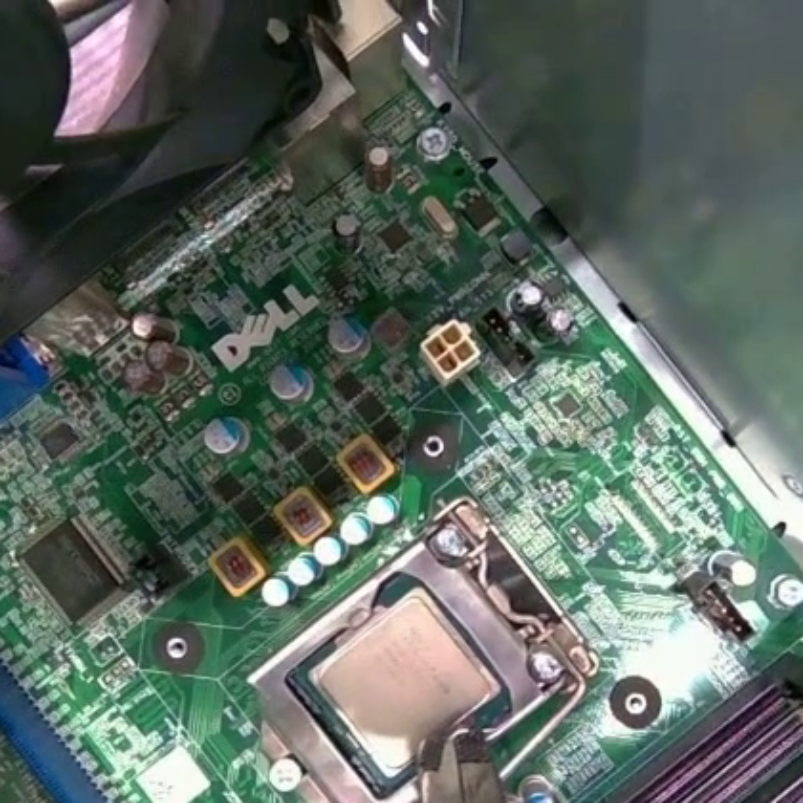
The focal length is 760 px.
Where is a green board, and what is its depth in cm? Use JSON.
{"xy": [597, 482], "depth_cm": 17.6}
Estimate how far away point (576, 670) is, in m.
0.172
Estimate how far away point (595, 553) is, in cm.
17.5
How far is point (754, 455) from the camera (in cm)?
17.9
